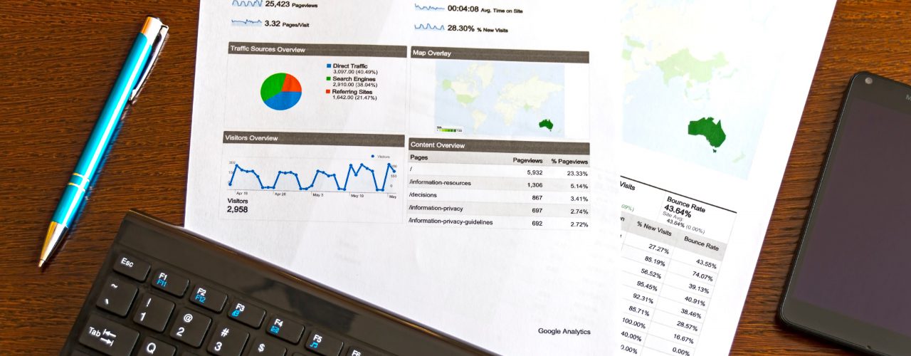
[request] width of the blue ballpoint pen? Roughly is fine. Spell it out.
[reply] One centimetre
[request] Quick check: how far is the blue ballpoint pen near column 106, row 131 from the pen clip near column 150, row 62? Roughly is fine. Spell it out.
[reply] Four centimetres
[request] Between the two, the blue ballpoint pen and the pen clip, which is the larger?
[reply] The blue ballpoint pen
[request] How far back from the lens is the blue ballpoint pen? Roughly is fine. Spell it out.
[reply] Thirty-nine centimetres
